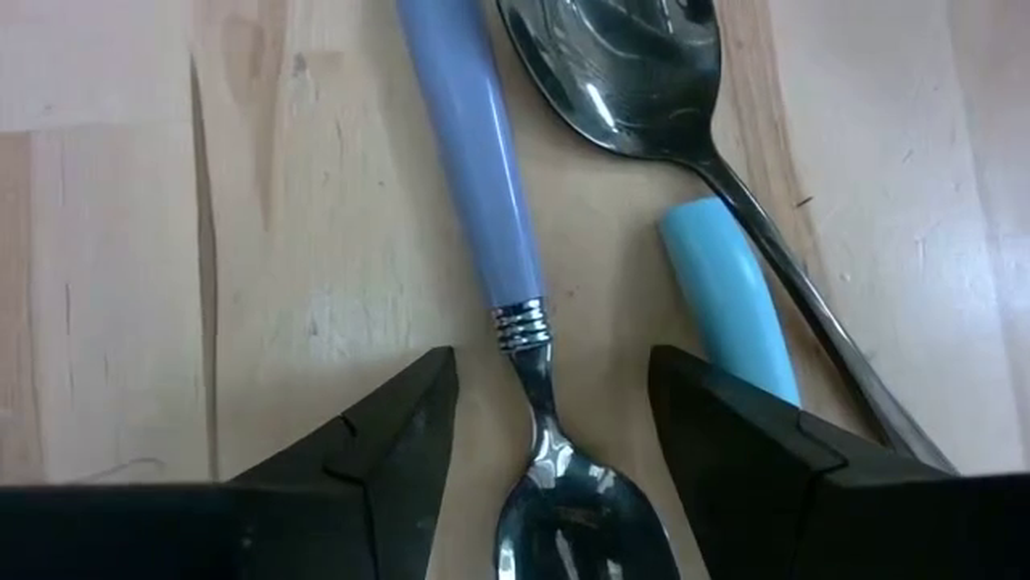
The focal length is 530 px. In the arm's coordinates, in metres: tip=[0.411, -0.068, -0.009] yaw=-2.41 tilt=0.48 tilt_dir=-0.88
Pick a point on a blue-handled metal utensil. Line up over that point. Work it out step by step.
Blue-handled metal utensil: at (581, 530)
Where the gripper would land: (563, 374)
Error right in the image: about 0.002 m
Error up in the image: about -0.030 m
Image right, in the arm's axes = (cos(yaw), sin(yaw)) = (cos(-2.41), sin(-2.41)) = (-0.744, -0.668)
Image up, in the arm's axes = (-sin(yaw), cos(yaw)) = (0.668, -0.744)
Move = error right * image right + error up * image up = 0.002 * (-0.744, -0.668) + (-0.030) * (0.668, -0.744) = (-0.022, 0.021) m
New position = tip + move = (0.411, -0.068) + (-0.022, 0.021) = (0.389, -0.047) m
Length of the move = sqrt((-0.022)^2 + 0.021^2) = 0.030 m
Lined up before the move (within 0.02 m)? 0.030 >= 0.02, so no
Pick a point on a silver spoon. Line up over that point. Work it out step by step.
Silver spoon: at (620, 55)
Where the gripper would land: (563, 374)
Error right in the image: about 0.011 m
Error up in the image: about 0.064 m
Image right, in the arm's axes = (cos(yaw), sin(yaw)) = (cos(-2.41), sin(-2.41)) = (-0.744, -0.668)
Image up, in the arm's axes = (-sin(yaw), cos(yaw)) = (0.668, -0.744)
Move = error right * image right + error up * image up = 0.011 * (-0.744, -0.668) + 0.064 * (0.668, -0.744) = (0.035, -0.055) m
New position = tip + move = (0.411, -0.068) + (0.035, -0.055) = (0.446, -0.123) m
Length of the move = sqrt(0.035^2 + (-0.055)^2) = 0.065 m
Lined up before the move (within 0.02 m)? 0.065 >= 0.02, so no
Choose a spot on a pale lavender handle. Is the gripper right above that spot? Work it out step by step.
Pale lavender handle: at (444, 26)
Where the gripper would land: (563, 374)
Error right in the image: about -0.025 m
Error up in the image: about 0.071 m
Image right, in the arm's axes = (cos(yaw), sin(yaw)) = (cos(-2.41), sin(-2.41)) = (-0.744, -0.668)
Image up, in the arm's axes = (-sin(yaw), cos(yaw)) = (0.668, -0.744)
Move = error right * image right + error up * image up = -0.025 * (-0.744, -0.668) + 0.071 * (0.668, -0.744) = (0.066, -0.036) m
New position = tip + move = (0.411, -0.068) + (0.066, -0.036) = (0.477, -0.104) m
Length of the move = sqrt(0.066^2 + (-0.036)^2) = 0.075 m
Lined up (within 0.02 m)? 0.075 >= 0.02, so no
